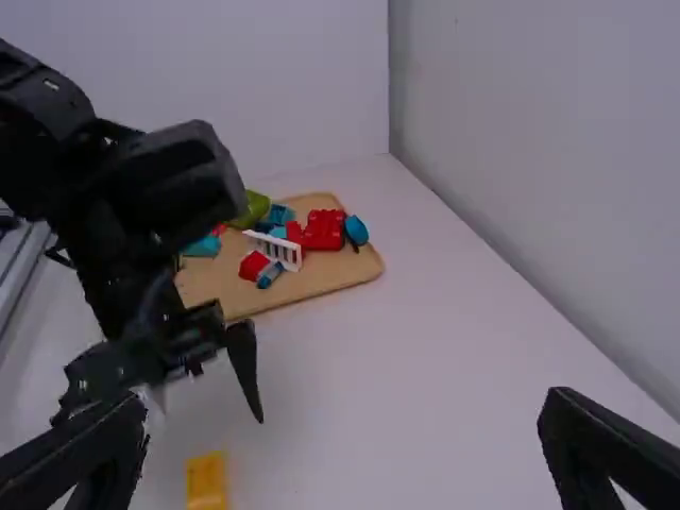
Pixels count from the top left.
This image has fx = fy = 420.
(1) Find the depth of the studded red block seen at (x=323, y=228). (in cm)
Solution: That's 64.1 cm.
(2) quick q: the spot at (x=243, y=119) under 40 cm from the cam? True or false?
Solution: False.
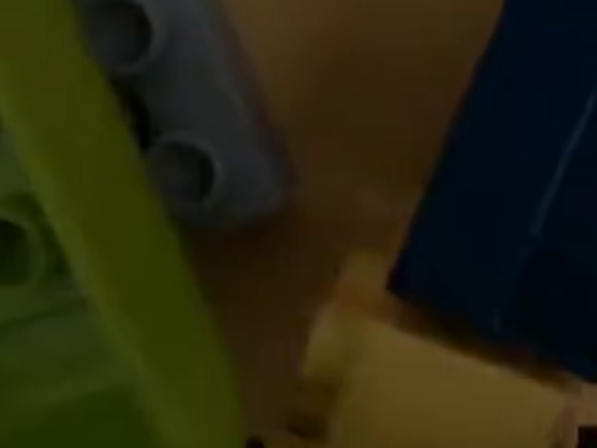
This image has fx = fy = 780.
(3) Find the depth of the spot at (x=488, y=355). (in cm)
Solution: That's 6.9 cm.
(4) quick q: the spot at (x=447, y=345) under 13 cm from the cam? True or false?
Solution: True.
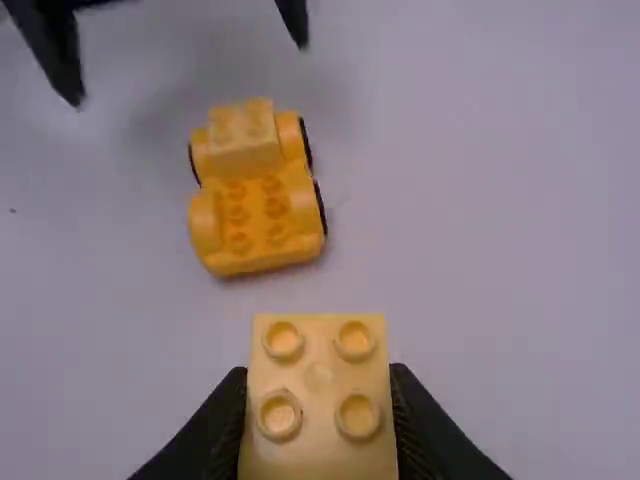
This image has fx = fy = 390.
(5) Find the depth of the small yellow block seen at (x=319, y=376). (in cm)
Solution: That's 8.7 cm.
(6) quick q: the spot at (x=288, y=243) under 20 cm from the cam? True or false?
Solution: True.
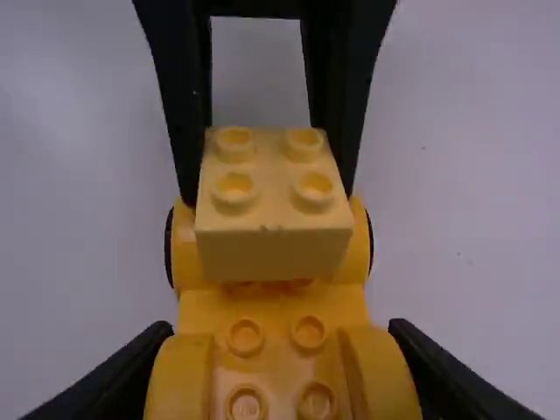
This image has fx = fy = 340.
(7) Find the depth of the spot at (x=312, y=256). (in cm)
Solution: That's 7.5 cm.
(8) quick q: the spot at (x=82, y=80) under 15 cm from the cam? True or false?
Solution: False.
